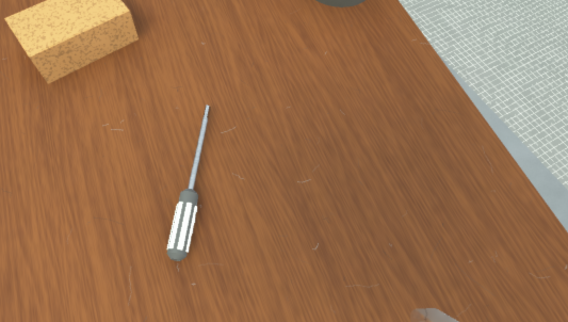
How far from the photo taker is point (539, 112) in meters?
1.205

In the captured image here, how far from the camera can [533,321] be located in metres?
0.220

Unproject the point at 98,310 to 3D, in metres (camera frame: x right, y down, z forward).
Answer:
(-0.100, 0.081, 0.191)

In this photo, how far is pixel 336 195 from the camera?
0.784 feet

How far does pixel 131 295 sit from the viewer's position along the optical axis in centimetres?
19.6

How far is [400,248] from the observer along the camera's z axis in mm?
229

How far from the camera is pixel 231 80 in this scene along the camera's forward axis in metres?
0.269

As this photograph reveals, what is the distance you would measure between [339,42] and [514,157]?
0.477 feet

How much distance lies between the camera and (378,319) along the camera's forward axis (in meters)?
0.209

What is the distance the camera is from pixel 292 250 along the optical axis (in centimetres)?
22.0

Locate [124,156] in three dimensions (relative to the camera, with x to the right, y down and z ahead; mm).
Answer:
(-104, -3, 232)

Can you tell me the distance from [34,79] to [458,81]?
0.307 m

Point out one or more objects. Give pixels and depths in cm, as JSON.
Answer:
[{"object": "screwdriver", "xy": [187, 205], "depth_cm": 21.2}, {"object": "box", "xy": [74, 29], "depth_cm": 23.7}]
